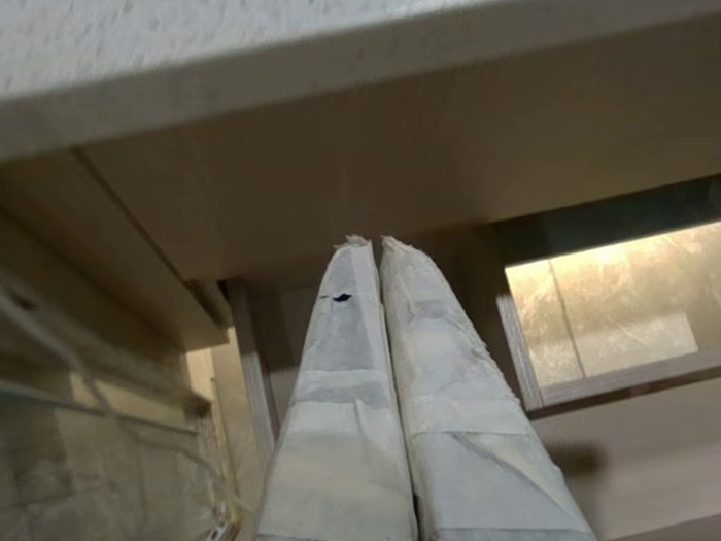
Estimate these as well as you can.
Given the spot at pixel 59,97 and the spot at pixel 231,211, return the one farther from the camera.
spot at pixel 231,211
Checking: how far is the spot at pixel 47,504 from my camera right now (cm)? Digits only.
38.7
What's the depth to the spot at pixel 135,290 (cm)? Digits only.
54.3
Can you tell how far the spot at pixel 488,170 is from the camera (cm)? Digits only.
47.8
